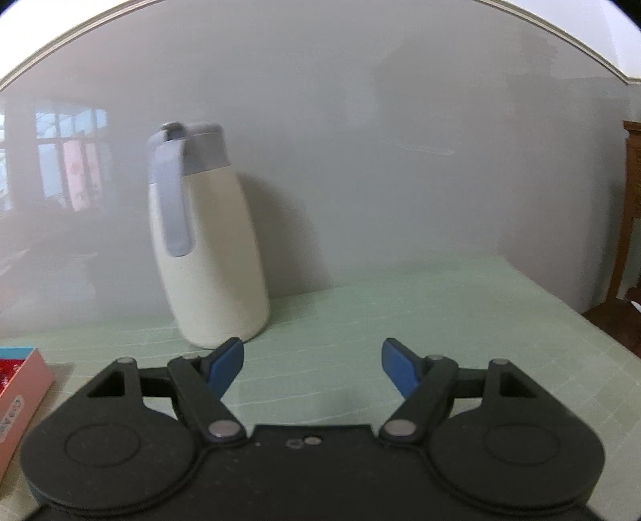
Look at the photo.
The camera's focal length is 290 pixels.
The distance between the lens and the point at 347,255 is 18.3 in.
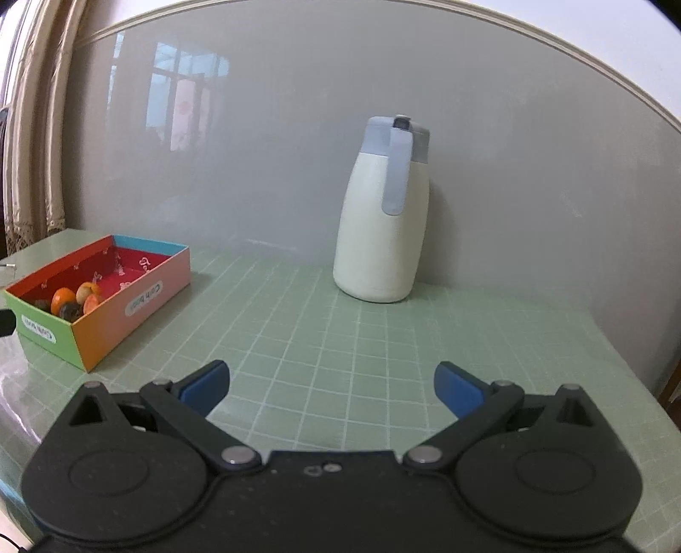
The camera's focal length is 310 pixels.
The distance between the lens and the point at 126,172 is 22.7 in.
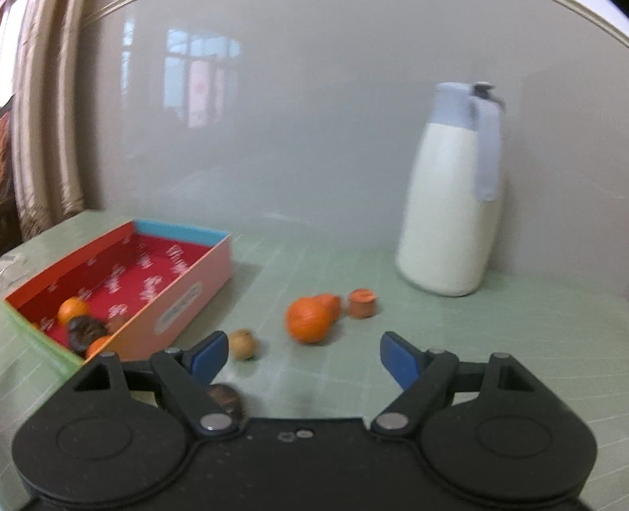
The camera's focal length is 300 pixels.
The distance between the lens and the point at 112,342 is 6.6 in.
